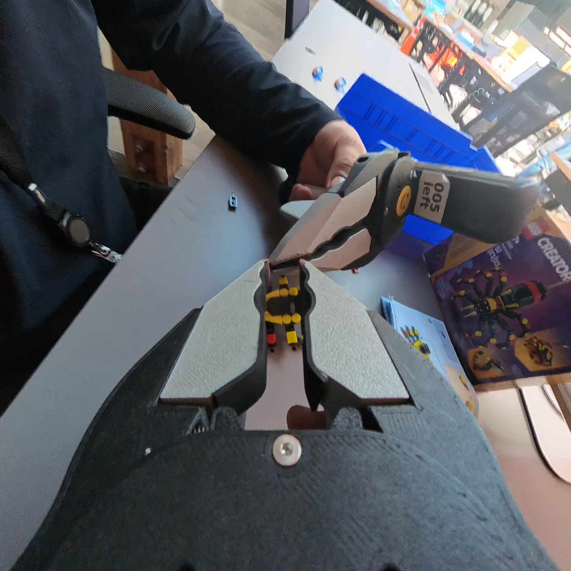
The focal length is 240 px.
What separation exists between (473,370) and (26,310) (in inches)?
17.38

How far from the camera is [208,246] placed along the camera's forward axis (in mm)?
236

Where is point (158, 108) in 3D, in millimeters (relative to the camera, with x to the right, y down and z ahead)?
(-198, -277, 375)

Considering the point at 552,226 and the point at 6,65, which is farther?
the point at 552,226

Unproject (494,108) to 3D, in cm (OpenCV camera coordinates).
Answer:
(114.5, -97.2, 131.5)

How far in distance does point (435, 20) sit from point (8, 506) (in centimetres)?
657.3

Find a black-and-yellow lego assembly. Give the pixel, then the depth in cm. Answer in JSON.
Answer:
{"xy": [282, 306], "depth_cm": 20.3}

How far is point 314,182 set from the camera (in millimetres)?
267

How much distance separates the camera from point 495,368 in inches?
10.02

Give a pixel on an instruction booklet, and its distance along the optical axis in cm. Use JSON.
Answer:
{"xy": [426, 336], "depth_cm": 27.8}

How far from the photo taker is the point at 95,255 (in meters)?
0.241

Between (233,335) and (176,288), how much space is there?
0.471 feet

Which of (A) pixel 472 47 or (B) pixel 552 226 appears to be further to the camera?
(A) pixel 472 47

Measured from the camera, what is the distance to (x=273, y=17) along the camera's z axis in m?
3.197

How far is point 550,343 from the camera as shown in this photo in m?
0.220

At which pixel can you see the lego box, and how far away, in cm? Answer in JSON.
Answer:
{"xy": [509, 302], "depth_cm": 25.6}

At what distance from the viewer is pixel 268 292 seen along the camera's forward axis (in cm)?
22.5

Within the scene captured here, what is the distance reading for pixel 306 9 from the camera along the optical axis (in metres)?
0.913

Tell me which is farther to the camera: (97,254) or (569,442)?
(569,442)
